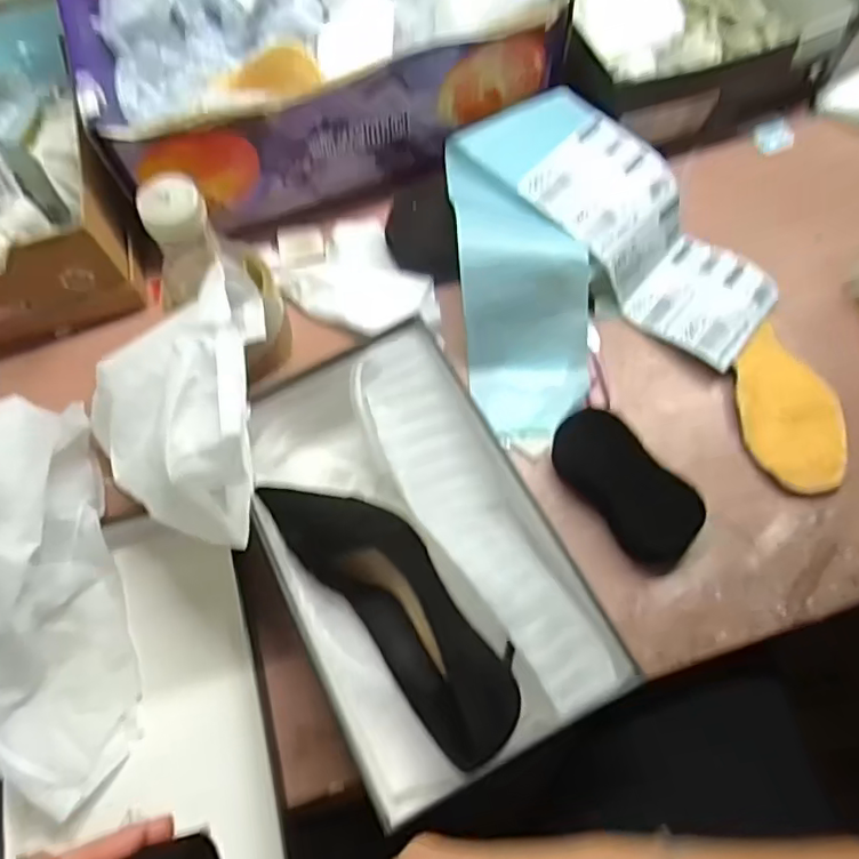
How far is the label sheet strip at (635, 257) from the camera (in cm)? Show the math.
Edges: (557, 146), (742, 349)
Physical size across the line of sight ≈ 23.7 cm
Size in the image = √((742 - 557)² + (349 - 146)²) = 275 px
Focal length ≈ 670 px
Depth = focal length × physical size / size in the image = 670 × 23.7 / 275 = 57.7 cm
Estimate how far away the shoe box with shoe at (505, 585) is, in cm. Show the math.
Edges: (282, 383), (509, 760)
Physical size across the line of sight ≈ 31.3 cm
Size in the image = √((509 - 282)² + (760 - 383)²) = 440 px
Depth = focal length × physical size / size in the image = 670 × 31.3 / 440 = 47.7 cm
